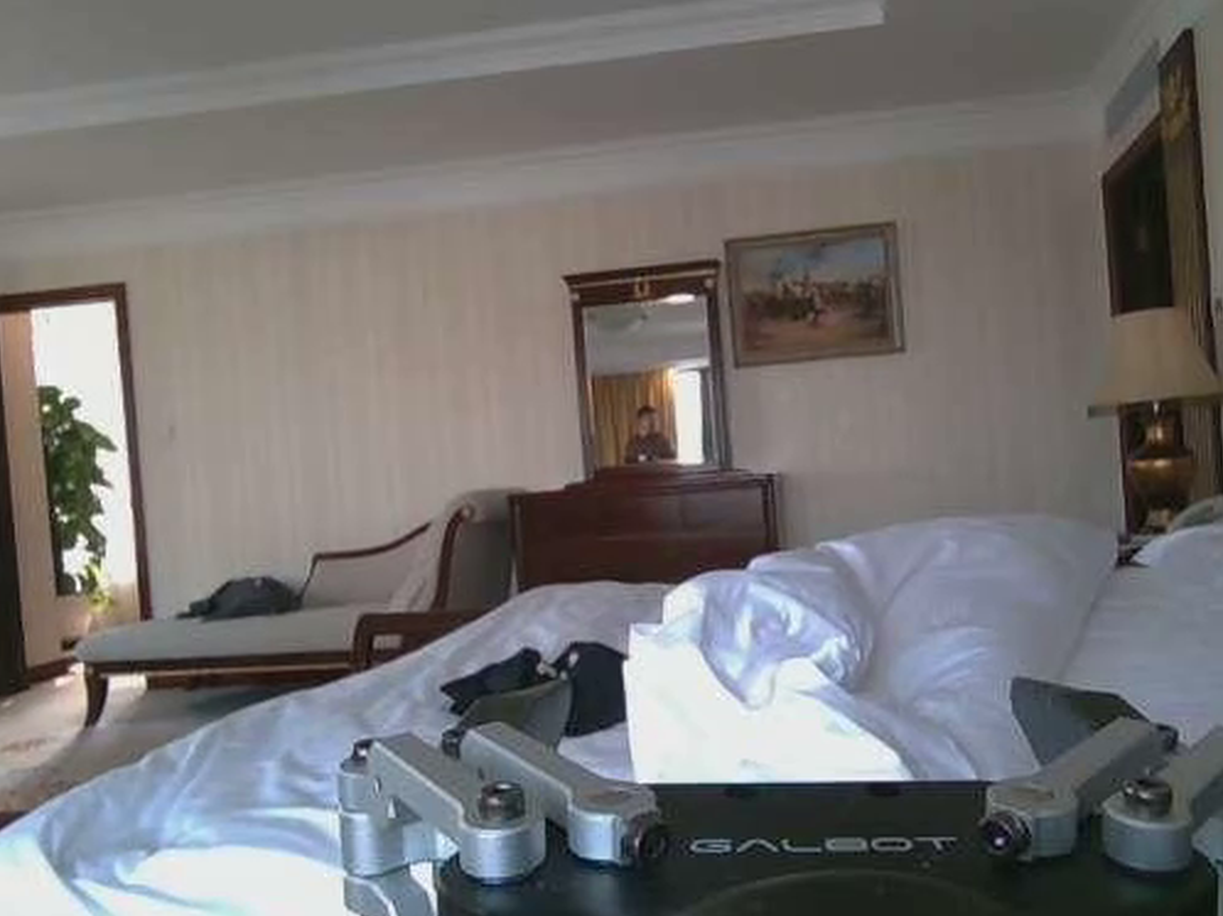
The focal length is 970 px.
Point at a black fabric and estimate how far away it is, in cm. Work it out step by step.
Location: (241, 597)
Edge pixels: (193, 603), (296, 592)
Size in the image = sqrt((296 - 193)**2 + (603 - 592)**2) = 104 px
Actual size ~ 46.4 cm
Depth = focal length * actual size / size in the image = 970 * 46.4 / 104 = 432.8 cm
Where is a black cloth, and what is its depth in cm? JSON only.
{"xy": [602, 696], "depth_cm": 128.9}
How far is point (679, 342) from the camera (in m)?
4.529
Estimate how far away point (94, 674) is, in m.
4.159
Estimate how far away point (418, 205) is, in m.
4.695
